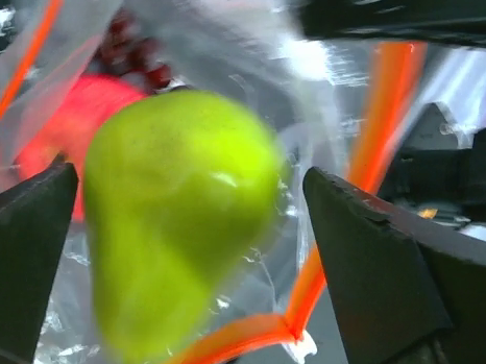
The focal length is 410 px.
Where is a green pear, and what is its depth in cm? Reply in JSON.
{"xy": [186, 167], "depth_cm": 12.8}
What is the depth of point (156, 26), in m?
0.343
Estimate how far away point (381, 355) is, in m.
0.082
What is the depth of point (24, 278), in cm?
10.4
